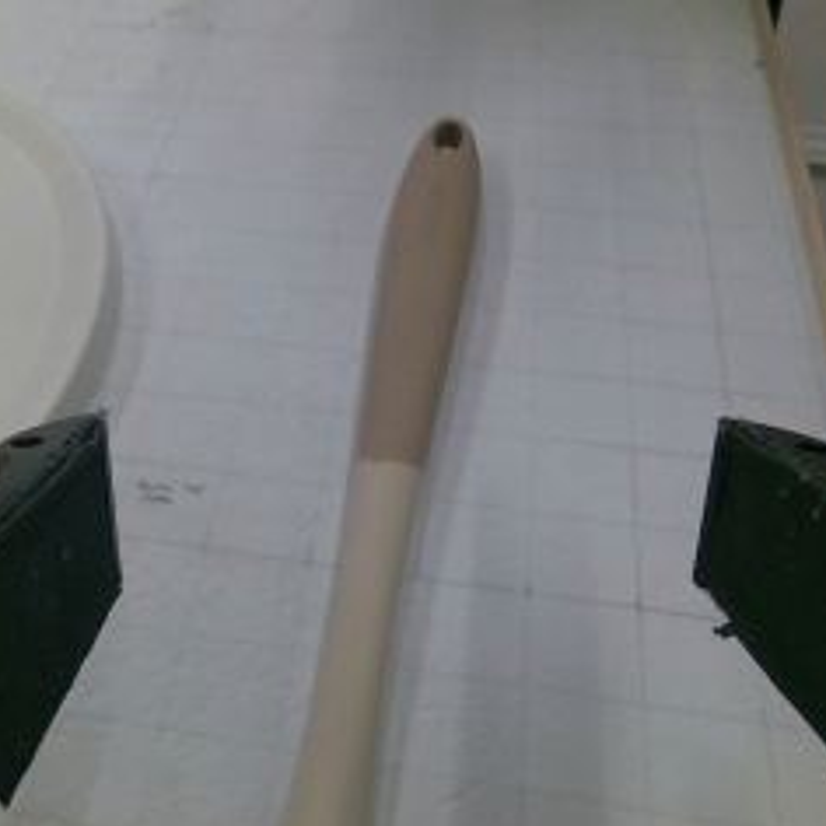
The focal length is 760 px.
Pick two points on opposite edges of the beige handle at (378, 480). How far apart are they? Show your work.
Physical size ≈ 1.6 cm
Opposite edges: (350, 475), (419, 488)
Size in pixels = √((419 - 350)² + (488 - 475)²) = 70 px
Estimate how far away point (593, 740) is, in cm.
14.9
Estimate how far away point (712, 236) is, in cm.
21.5
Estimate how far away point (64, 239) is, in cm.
21.0
